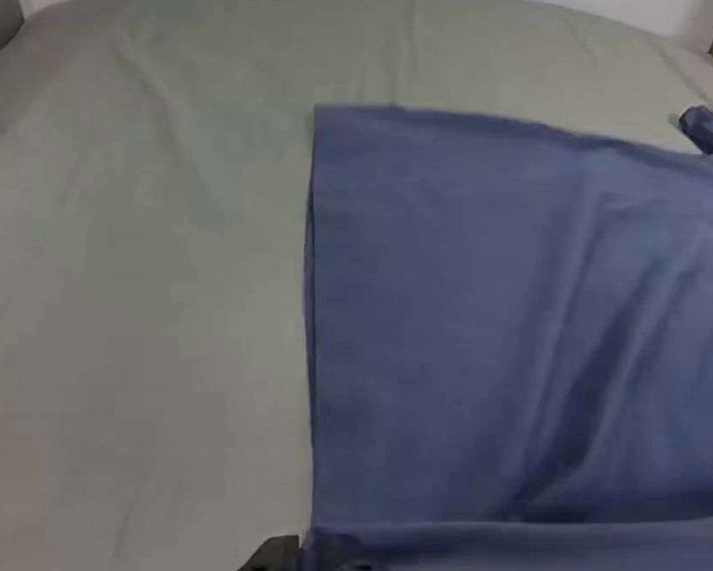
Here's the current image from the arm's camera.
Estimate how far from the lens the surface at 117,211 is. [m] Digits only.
0.319
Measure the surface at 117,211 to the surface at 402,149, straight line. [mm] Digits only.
225
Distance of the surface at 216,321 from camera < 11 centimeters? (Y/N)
N
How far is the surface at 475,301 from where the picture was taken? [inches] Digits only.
11.4
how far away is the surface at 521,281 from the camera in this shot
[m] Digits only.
0.304
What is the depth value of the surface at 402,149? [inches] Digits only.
15.5
